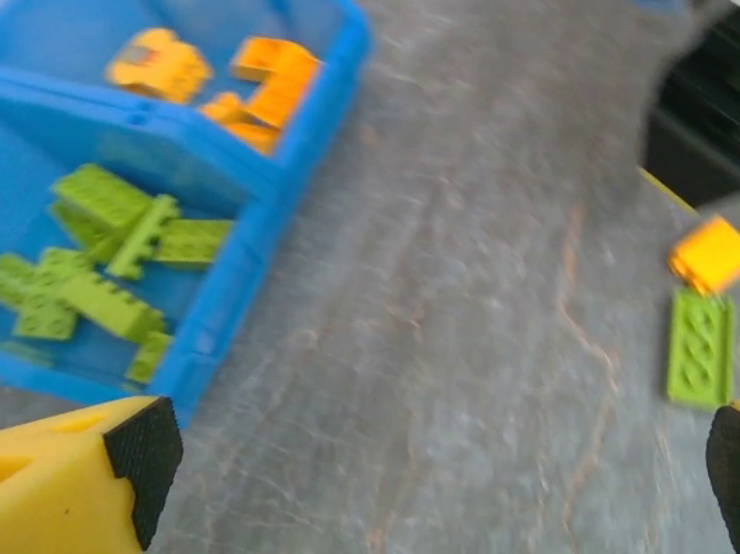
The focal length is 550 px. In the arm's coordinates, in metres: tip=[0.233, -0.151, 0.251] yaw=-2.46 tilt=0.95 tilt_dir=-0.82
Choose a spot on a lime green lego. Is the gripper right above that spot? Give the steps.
Lime green lego: at (702, 323)
Going straight down, the gripper lands at: (498, 485)
Gap right in the picture ≈ 0.124 m
Gap up in the picture ≈ 0.083 m
Picture right, in the arm's axes = (cos(yaw), sin(yaw)) = (cos(-2.46), sin(-2.46)) = (-0.777, -0.630)
Picture up, in the arm's axes = (-sin(yaw), cos(yaw)) = (0.630, -0.777)
Move = gap right · picture right + gap up · picture up = 0.124 · (-0.777, -0.630) + 0.083 · (0.630, -0.777) = (-0.044, -0.143) m
New position = tip + move = (0.233, -0.151) + (-0.044, -0.143) = (0.189, -0.294) m
Distance to move = √((-0.044)² + (-0.143)²) = 0.150 m
Lined up (within 0.02 m)? 0.150 ≥ 0.02, so no
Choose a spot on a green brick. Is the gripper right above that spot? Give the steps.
Green brick: at (137, 249)
Going straight down, the gripper lands at: (498, 485)
Gap right in the picture ≈ -0.234 m
Gap up in the picture ≈ 0.145 m
Picture right, in the arm's axes = (cos(yaw), sin(yaw)) = (cos(-2.46), sin(-2.46)) = (-0.777, -0.630)
Picture up, in the arm's axes = (-sin(yaw), cos(yaw)) = (0.630, -0.777)
Move = gap right · picture right + gap up · picture up = -0.234 · (-0.777, -0.630) + 0.145 · (0.630, -0.777) = (0.273, 0.035) m
New position = tip + move = (0.233, -0.151) + (0.273, 0.035) = (0.506, -0.116) m
Distance to move = √(0.273² + 0.035²) = 0.275 m
Lined up (within 0.02 m)? 0.275 ≥ 0.02, so no
